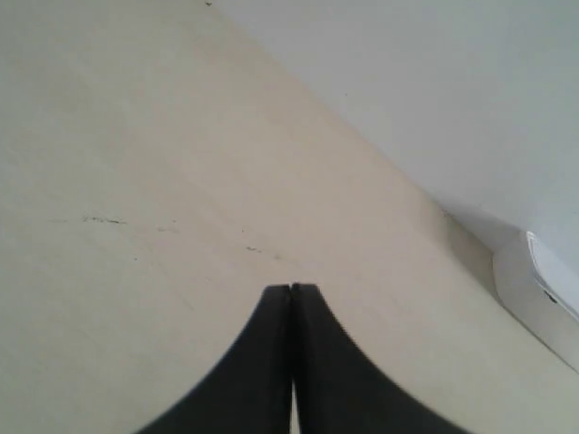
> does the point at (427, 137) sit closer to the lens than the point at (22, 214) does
no
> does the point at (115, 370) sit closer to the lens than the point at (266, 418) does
no
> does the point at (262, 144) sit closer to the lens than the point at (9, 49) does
no
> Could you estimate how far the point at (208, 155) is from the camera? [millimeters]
421 millimetres
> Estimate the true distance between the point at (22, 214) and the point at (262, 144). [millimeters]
264 millimetres
